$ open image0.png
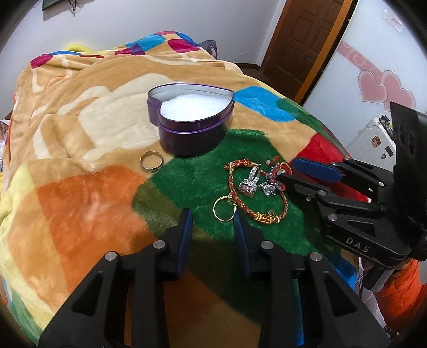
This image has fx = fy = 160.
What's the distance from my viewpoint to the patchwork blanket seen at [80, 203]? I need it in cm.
Depth: 9.2 centimetres.

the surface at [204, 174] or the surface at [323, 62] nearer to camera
The surface at [204, 174], I think.

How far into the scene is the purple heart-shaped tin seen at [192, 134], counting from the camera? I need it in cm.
Maybe 13.1 centimetres.

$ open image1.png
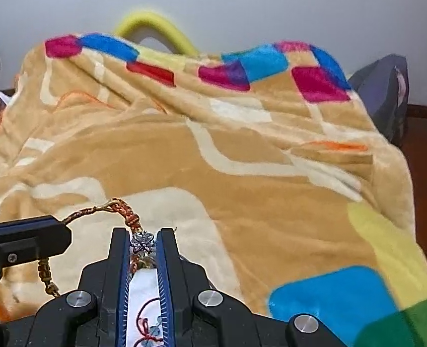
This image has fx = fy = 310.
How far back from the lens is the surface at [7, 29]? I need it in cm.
Its depth is about 125.9 centimetres.

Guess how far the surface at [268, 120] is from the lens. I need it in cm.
The camera is 55.9 centimetres from the surface at [268, 120].

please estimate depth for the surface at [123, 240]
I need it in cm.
10.7 centimetres.

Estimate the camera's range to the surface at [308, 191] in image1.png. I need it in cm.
Maybe 31.6 centimetres.

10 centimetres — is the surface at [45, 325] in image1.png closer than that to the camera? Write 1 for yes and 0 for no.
1

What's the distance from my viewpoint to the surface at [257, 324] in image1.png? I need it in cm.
The depth is 7.6 centimetres.

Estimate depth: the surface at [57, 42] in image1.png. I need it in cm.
I'd say 59.8 centimetres.

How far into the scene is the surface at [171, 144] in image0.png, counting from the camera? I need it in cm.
Roughly 13.9 centimetres.

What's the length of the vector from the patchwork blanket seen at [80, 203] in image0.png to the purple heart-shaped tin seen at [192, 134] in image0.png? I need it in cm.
Roughly 10.7 centimetres in a straight line.

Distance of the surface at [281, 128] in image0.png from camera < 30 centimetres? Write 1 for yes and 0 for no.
1

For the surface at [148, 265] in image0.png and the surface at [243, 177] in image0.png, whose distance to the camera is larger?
The surface at [243, 177] in image0.png sits farther back.

